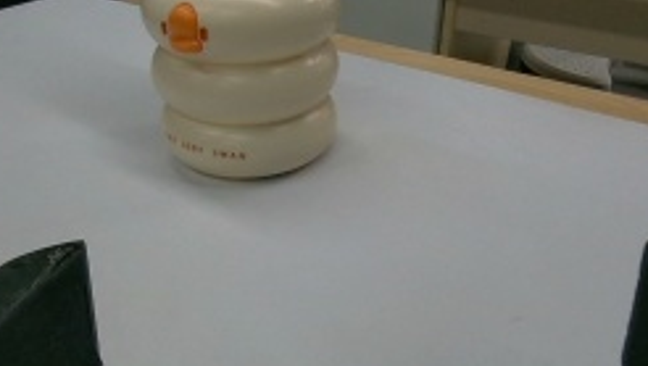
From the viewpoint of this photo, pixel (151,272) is 0.25 m away.
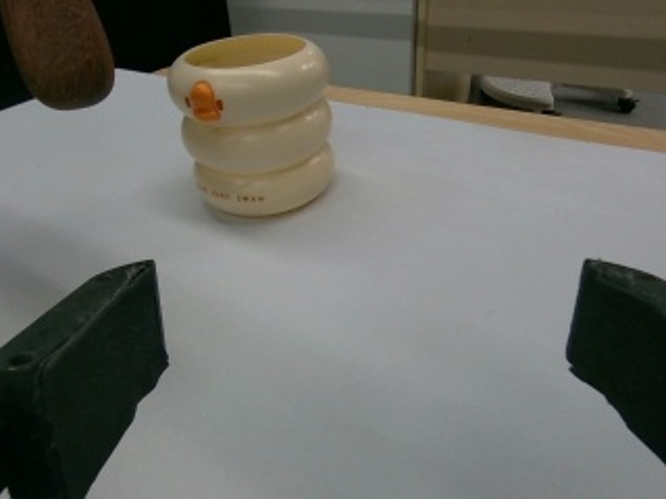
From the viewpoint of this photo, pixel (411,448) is 0.18 m away.
